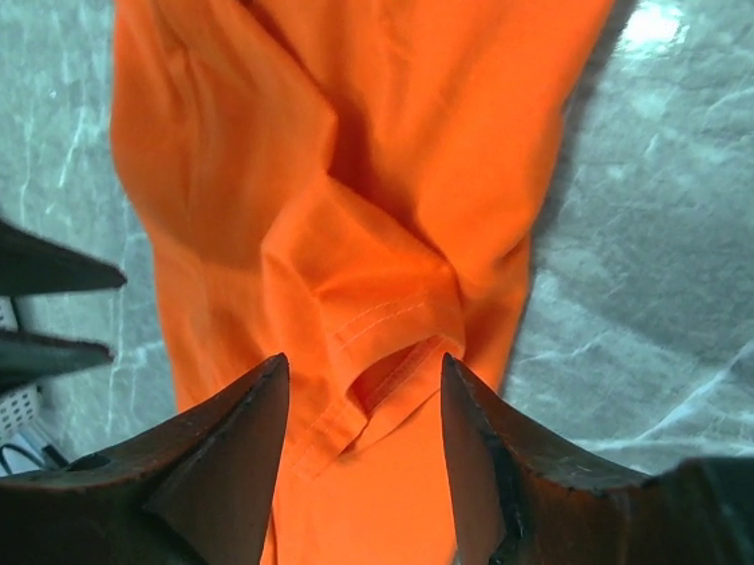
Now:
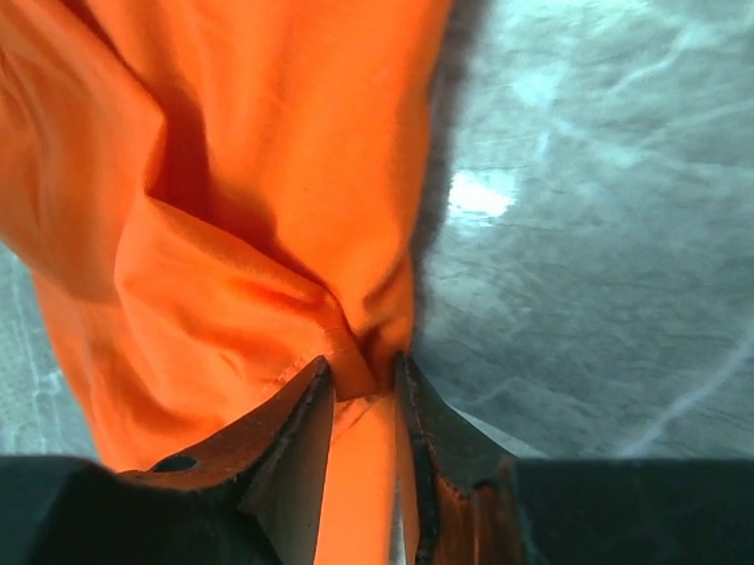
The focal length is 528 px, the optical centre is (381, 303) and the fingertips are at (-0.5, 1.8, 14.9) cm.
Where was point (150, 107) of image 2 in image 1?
[326, 108]
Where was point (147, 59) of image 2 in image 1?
[327, 71]
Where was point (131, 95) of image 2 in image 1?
[310, 98]
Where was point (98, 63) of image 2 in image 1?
[286, 72]
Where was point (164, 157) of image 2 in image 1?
[333, 147]
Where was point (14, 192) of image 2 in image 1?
[166, 174]
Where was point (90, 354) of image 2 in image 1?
[208, 319]
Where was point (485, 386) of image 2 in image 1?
[580, 340]
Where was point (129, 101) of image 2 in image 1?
[307, 102]
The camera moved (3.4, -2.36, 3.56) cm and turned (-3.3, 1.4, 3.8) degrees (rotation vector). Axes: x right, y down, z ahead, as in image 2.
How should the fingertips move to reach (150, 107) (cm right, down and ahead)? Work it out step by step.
In image 1: (326, 108)
Lens distortion: small
Without the rotation = (326, 108) rotated by (3.3, -1.4, -3.8) degrees = (297, 77)
Disparity in x = 297 - 150 = 147 px
Pixels from centre = 297 - 381 = -84 px
Depth = (focal length × move right - pixels from centre × move ahead) / disparity = (528 × 3.4 - (-84) × 3.56) / 147 = (1795.2 - (-299.04)) / 147 = 2094.24 / 147 = 14.2 cm
Right of the camera = (x - centre x) × depth / focal length = (150 - 381) × 14.2 / 528 = -6.2 cm
Down from the camera = (y - centre y) × depth / focal length = (107 - 303) × 14.2 / 528 = -5.3 cm
Offset = (right, down, depth) - fingertips = (-6.2, -5.3, 14.2) - (-0.5, 1.8, 14.9) = (-5.7, -7.1, -0.7) cm
Between the fingers? no
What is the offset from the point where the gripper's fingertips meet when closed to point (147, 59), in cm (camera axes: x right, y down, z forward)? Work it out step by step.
In image 1: (327, 71)
Lens distortion: small
Without the rotation = (327, 71) rotated by (3.3, -1.4, -3.8) degrees = (295, 38)
Disparity in x = 295 - 147 = 148 px
Pixels from centre = 295 - 381 = -86 px
Depth = (focal length × move right - pixels from centre × move ahead) / disparity = (528 × 3.4 - (-86) × 3.56) / 148 = (1795.2 - (-306.16)) / 148 = 2101.36 / 148 = 14.2 cm
Right of the camera = (x - centre x) × depth / focal length = (147 - 381) × 14.2 / 528 = -6.3 cm
Down from the camera = (y - centre y) × depth / focal length = (59 - 303) × 14.2 / 528 = -6.6 cm
Offset = (right, down, depth) - fingertips = (-6.3, -6.6, 14.2) - (-0.5, 1.8, 14.9) = (-5.8, -8.4, -0.7) cm
Between the fingers? no
